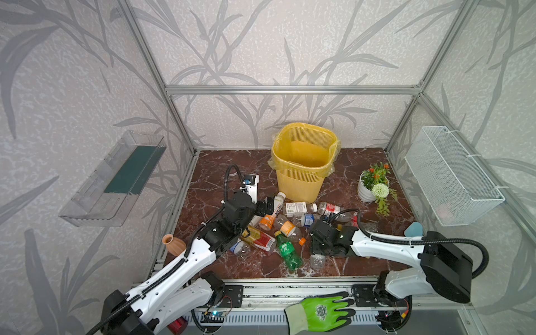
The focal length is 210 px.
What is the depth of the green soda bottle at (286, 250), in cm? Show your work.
Opposite edges: (275, 232), (298, 269)
Physical size ~ 16.8 cm
Apparent size = sqrt((298 - 275)**2 + (269 - 232)**2) = 44 px
Depth = focal length * physical size / apparent size = 210 * 16.8 / 44 = 80.2 cm
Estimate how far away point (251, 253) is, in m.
0.847
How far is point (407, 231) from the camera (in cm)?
90.7
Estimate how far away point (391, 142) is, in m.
1.206
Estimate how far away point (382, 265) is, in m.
0.825
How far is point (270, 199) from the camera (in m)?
0.673
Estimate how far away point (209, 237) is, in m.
0.531
